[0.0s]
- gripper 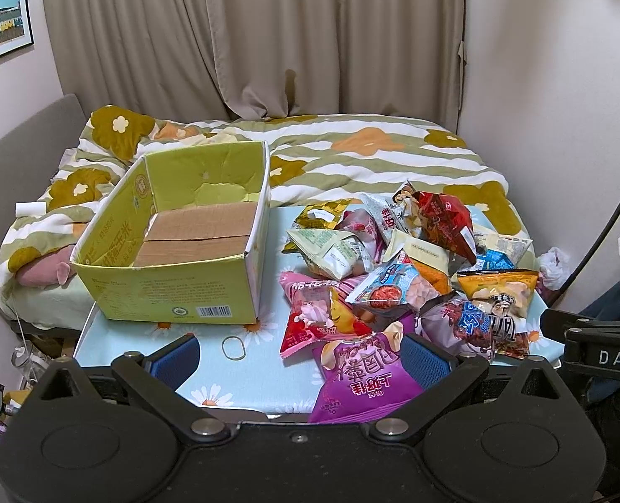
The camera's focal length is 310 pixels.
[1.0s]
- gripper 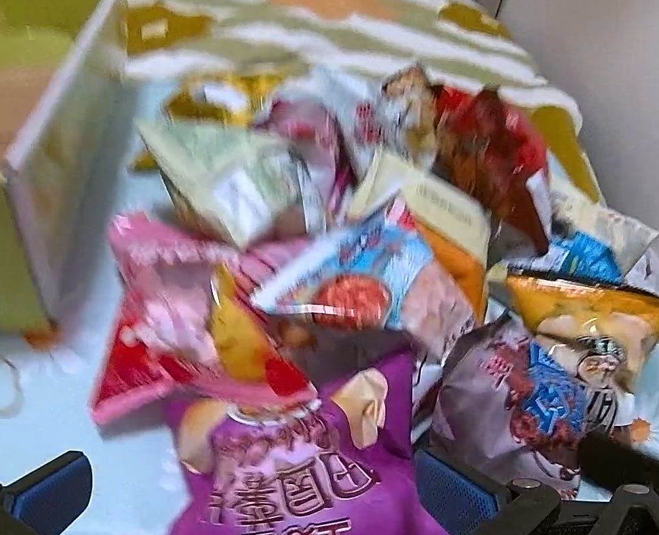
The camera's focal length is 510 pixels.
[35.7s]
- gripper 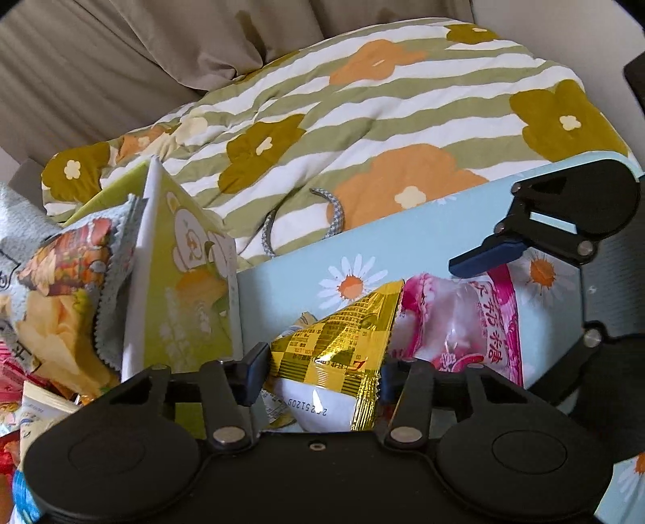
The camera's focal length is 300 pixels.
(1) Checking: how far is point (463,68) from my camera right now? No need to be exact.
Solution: Approximately 53 centimetres.
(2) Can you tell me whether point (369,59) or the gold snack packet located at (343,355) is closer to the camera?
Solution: The gold snack packet located at (343,355).
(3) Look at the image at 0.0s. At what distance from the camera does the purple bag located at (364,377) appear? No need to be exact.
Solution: Approximately 26 centimetres.
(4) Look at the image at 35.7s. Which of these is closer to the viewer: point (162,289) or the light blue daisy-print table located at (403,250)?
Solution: Point (162,289).
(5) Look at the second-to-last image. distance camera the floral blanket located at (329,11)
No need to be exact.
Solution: Approximately 93 centimetres.
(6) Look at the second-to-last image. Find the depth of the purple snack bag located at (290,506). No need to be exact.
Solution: Approximately 16 centimetres.
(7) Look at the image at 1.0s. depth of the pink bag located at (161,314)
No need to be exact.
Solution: Approximately 22 centimetres.
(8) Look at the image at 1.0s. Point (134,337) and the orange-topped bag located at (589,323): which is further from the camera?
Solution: The orange-topped bag located at (589,323).
